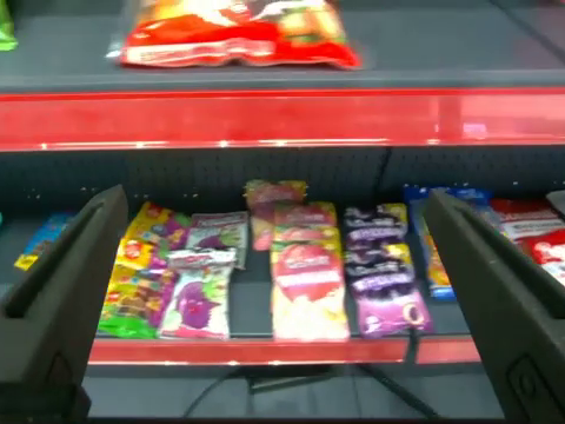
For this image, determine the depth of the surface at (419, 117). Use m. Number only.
0.285
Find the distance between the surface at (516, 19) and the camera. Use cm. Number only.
37.2
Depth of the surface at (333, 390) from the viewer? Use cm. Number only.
89.8
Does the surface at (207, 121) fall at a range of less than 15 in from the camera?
yes
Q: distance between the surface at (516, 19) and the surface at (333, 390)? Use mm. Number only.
790
